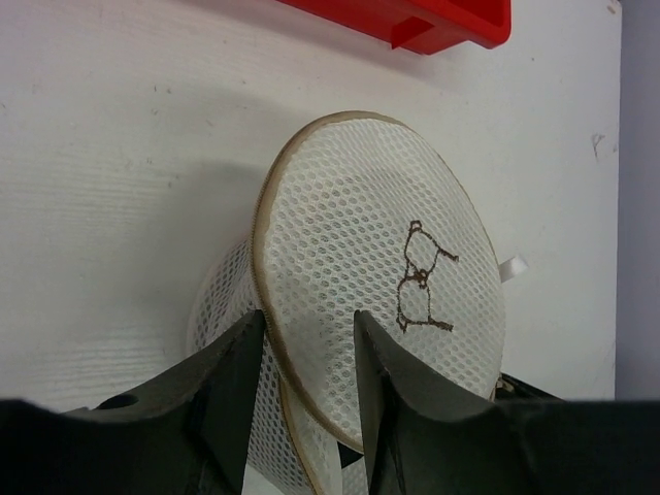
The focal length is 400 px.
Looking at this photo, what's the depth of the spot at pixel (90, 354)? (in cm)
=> 22.2 centimetres
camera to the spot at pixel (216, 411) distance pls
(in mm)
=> 79 millimetres
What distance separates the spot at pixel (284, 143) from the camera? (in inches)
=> 11.6 inches
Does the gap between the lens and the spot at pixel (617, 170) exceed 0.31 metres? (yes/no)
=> yes
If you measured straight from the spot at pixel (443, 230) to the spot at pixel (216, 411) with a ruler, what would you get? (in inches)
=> 6.0 inches
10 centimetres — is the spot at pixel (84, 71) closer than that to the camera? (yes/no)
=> no
